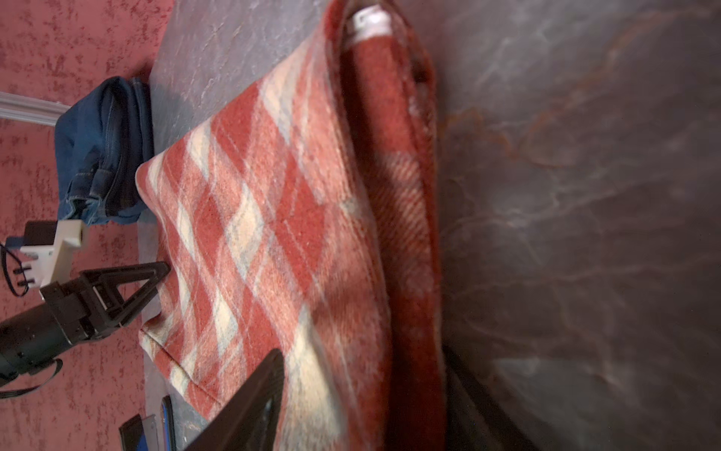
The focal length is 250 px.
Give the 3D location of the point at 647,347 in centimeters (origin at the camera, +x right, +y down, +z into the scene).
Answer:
(7.1, 2.9, 6.1)

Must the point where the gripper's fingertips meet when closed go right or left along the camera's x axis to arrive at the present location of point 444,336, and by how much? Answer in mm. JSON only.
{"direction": "right", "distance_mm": 35}

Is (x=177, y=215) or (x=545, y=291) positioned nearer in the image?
(x=545, y=291)

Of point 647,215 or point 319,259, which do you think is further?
point 319,259

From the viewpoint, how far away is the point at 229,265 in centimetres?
17.9

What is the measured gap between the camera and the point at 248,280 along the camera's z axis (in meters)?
0.159

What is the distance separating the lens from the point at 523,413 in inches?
3.11

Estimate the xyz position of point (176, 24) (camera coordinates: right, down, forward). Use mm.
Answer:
(-242, -245, 341)

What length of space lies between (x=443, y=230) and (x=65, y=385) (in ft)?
2.776

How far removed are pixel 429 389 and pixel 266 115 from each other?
0.127 metres

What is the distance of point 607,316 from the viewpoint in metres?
0.066

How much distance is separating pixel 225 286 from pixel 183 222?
0.091m

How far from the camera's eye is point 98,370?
571 millimetres

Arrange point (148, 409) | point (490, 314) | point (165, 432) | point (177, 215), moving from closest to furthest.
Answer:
1. point (490, 314)
2. point (177, 215)
3. point (165, 432)
4. point (148, 409)

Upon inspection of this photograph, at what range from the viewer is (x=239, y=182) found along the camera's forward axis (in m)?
0.155

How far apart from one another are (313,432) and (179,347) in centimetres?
26.1

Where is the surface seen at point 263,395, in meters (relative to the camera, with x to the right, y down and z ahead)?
(-0.028, 0.051, 0.078)

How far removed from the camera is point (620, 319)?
2.53 inches

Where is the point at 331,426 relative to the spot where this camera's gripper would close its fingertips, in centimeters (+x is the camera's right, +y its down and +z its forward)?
(-0.8, 2.4, 0.2)

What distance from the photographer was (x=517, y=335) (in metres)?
0.080

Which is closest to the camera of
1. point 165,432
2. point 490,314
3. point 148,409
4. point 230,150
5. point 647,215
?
point 647,215

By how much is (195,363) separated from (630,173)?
327 mm

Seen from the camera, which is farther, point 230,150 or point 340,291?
point 230,150

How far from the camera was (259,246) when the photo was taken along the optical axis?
0.146 meters

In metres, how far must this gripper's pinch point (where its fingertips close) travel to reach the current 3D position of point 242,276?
0.103

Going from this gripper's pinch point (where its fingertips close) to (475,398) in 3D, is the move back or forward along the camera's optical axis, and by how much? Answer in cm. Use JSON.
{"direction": "back", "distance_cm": 2.7}

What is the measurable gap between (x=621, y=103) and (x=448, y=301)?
0.072 meters
